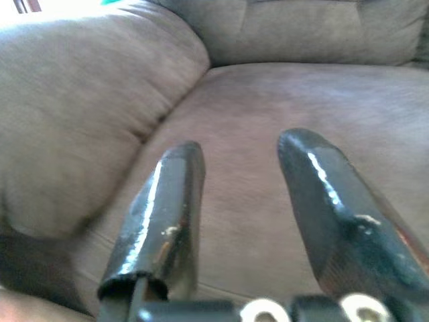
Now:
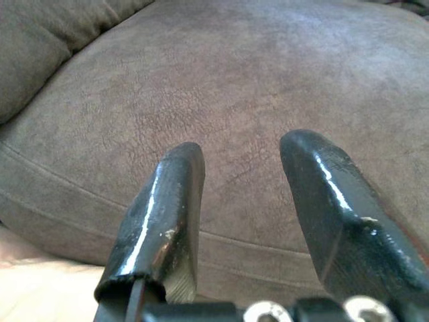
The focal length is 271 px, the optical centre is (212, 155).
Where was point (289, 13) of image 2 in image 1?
[322, 89]
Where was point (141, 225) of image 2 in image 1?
on the gripper
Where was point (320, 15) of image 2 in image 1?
[349, 88]
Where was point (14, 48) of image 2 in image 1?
[107, 150]
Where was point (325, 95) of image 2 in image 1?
[379, 166]
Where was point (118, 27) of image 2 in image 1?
[174, 116]
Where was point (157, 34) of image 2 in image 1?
[212, 121]
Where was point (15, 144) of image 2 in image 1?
[106, 233]
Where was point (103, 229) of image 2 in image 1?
hidden
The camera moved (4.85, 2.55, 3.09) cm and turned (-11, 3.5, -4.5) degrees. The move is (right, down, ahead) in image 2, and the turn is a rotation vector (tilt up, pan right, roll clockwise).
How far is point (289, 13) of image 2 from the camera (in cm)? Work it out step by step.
In image 1: (322, 89)
Lens distortion: small
With the camera's turn undone = (322, 89) rotated by (11, -3.5, 4.5) degrees = (317, 42)
Disparity in y = 42 - 13 = 29 px
Pixels from centre = 42 - 155 = -113 px
Depth = (focal length * move down - pixels from centre * move ahead) / disparity = (271 * 2.55 - (-113) * 3.09) / 29 = (691.05 - (-349.17)) / 29 = 1040.22 / 29 = 35.9 cm
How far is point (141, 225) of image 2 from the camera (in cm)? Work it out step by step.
In image 1: it moves with the camera, so can't triangulate
Estimated depth ~ 5.7 cm
